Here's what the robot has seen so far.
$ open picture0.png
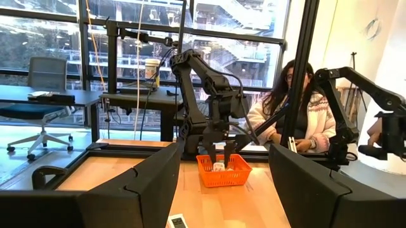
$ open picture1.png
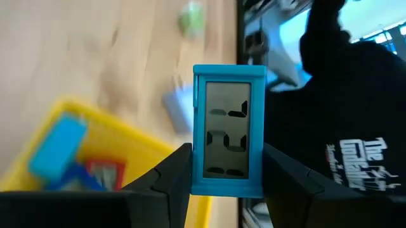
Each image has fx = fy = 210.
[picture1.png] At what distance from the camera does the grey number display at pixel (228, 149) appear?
98mm.

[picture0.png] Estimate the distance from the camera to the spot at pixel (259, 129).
776mm.

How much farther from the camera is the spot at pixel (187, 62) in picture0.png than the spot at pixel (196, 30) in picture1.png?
425mm.

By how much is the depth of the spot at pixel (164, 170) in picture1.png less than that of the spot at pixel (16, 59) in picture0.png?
3084mm.

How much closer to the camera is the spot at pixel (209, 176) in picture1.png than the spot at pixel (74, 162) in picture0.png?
567mm.

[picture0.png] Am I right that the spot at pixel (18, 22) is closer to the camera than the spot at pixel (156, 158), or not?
No.

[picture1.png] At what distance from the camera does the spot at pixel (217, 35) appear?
388mm.

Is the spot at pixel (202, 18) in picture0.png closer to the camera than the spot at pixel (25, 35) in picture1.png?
No.

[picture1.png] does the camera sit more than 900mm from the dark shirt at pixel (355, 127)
No.

